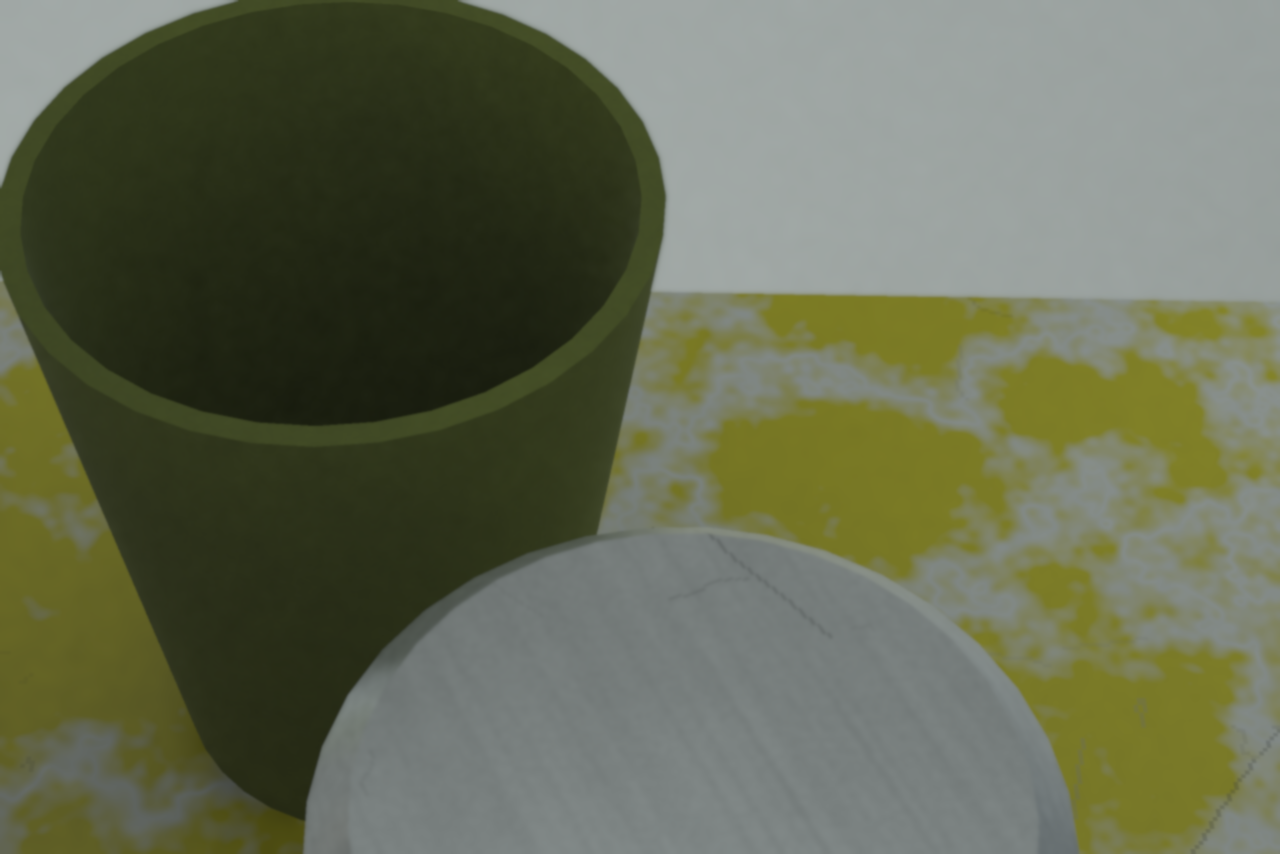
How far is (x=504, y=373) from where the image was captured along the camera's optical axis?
13.69 inches

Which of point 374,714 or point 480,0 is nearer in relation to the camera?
point 374,714

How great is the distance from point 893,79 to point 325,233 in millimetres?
1093

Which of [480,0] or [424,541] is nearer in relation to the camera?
[424,541]

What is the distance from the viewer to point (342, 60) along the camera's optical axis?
321 millimetres

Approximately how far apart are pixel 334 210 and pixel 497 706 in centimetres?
14.0

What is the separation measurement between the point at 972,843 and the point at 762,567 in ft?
0.109

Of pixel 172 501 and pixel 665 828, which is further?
pixel 172 501

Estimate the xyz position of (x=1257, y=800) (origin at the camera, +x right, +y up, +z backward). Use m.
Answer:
(0.089, -0.054, -0.351)

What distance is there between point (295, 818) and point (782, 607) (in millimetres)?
146

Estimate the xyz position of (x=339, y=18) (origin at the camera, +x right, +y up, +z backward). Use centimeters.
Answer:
(-3.9, 5.3, -31.7)

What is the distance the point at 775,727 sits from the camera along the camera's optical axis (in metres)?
0.210

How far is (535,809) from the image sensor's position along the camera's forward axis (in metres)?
0.204

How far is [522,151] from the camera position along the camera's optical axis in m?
0.322

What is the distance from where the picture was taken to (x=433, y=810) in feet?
0.667

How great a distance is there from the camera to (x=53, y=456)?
1.274 ft

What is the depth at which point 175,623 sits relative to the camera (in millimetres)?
312
